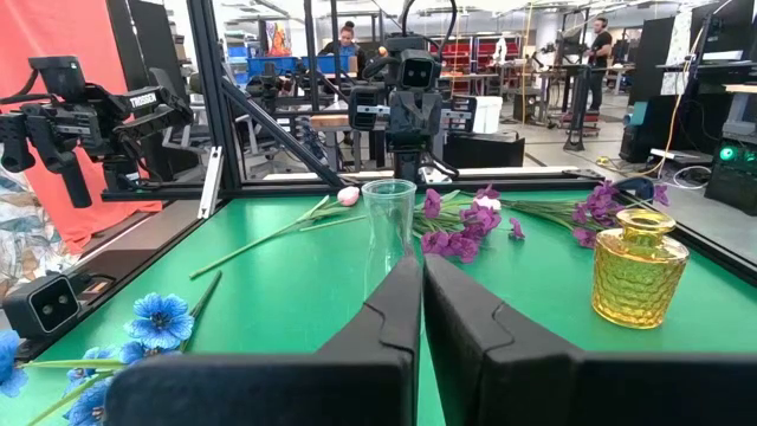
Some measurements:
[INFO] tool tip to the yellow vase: 12.3 inches.
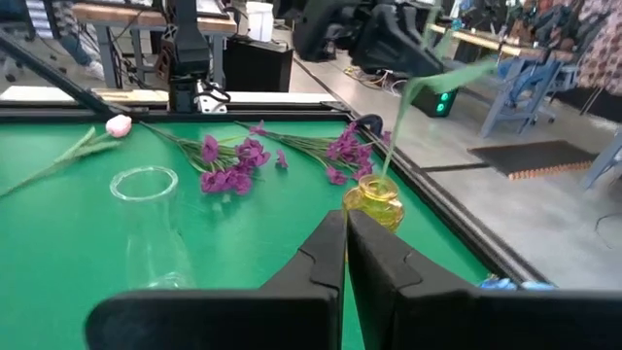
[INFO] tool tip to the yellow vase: 9.6 inches.
